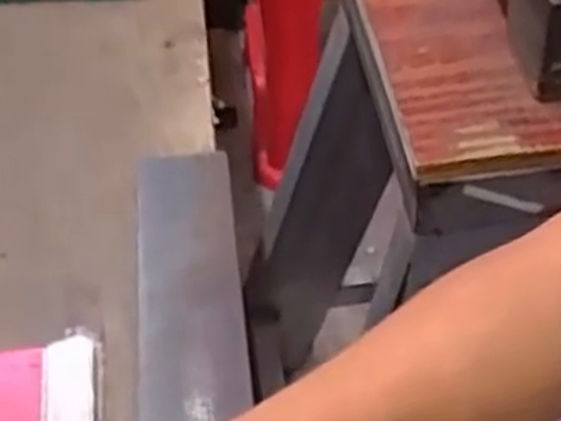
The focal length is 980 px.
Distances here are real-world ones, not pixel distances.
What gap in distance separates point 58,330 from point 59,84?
6.87 inches

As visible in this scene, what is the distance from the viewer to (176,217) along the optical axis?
51.9 cm

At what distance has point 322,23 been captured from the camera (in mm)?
1457

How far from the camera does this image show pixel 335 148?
93.4cm

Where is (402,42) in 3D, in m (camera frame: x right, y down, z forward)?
(0.086, -0.119, 0.687)

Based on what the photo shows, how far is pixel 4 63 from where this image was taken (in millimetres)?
622

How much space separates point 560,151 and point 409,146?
0.320 feet

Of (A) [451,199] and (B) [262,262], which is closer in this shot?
(A) [451,199]

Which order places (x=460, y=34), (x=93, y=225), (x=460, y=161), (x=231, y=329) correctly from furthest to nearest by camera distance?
1. (x=460, y=34)
2. (x=460, y=161)
3. (x=93, y=225)
4. (x=231, y=329)

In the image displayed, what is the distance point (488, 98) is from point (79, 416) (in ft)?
1.125

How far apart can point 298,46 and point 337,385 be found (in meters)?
1.152

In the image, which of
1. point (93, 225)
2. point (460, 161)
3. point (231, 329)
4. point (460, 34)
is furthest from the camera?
point (460, 34)

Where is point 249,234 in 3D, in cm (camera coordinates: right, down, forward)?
(-4.5, 3.5, 151.1)

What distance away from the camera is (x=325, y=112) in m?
0.893

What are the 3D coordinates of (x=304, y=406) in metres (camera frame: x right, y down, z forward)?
(0.009, 0.071, 0.368)

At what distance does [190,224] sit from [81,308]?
0.217 feet

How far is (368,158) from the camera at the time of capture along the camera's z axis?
97.3 cm

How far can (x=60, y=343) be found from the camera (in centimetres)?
46.3

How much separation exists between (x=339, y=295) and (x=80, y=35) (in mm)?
615

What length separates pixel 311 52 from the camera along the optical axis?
1.499m

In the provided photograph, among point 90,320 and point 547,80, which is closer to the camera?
point 90,320

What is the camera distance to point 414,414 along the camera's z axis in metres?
0.375
